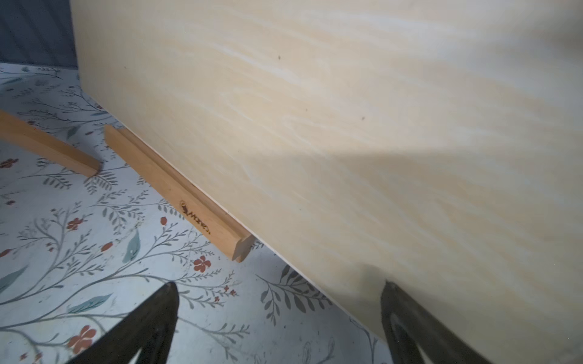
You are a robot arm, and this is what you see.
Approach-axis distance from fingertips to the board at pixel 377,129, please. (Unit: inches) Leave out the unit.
1.0
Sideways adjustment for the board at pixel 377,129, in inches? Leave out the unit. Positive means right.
1.6
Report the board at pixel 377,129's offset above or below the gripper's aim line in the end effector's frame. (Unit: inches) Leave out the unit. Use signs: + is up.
2.6
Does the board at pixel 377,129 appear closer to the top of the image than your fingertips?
yes
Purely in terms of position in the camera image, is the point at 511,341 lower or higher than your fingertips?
lower
